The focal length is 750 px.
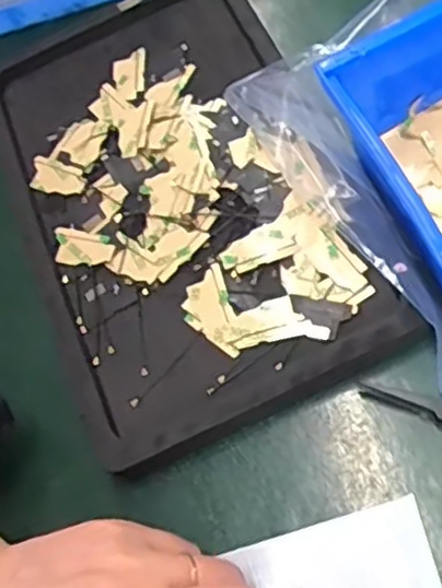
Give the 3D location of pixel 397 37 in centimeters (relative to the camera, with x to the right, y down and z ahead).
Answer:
(7.6, -11.0, 31.7)

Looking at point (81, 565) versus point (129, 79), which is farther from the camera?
point (129, 79)

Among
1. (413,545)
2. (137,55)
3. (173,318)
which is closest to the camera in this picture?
(413,545)

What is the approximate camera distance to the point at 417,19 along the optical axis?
0.311 meters

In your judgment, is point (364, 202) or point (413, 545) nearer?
point (413, 545)

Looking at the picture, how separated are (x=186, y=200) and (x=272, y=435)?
12.2 centimetres

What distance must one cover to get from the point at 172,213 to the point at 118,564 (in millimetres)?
173

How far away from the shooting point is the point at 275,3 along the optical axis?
1.438 ft

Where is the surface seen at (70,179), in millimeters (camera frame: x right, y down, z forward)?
(-81, -62, 405)

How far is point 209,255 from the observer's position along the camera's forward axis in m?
0.359

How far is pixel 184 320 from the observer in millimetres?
353

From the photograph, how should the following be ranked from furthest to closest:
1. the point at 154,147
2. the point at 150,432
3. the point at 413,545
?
the point at 154,147 > the point at 150,432 > the point at 413,545

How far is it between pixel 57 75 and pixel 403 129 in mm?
214

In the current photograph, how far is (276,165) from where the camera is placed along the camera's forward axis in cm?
36.6

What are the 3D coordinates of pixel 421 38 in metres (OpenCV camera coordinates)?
(0.088, -0.112, 0.322)

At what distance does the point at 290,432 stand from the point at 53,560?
11.5cm

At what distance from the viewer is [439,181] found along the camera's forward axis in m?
0.336

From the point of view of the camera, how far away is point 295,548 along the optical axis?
11.98 inches

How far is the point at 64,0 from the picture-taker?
1.598 feet

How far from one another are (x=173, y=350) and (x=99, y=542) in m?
0.103

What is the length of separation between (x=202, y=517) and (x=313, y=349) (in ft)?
0.284

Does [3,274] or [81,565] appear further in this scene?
[3,274]

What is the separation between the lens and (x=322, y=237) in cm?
34.7
